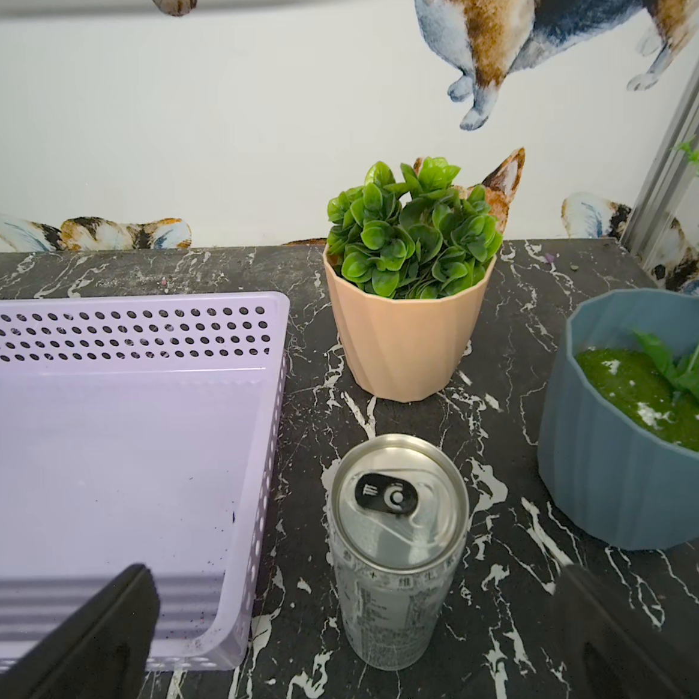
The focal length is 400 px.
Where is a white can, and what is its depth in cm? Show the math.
Position in the image: (398, 495)
Edge pixels: (332, 552), (462, 552)
Size in the image = 462 - 332 = 130 px
Physical size: about 4.9 cm
Distance from the camera = focal length * physical size / size in the image = 400 * 4.9 / 130 = 15.1 cm
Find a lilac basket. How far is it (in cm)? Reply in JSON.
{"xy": [62, 447], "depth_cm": 35.6}
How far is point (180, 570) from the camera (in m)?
0.282
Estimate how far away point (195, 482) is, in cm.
32.8
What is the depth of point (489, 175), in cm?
54.3
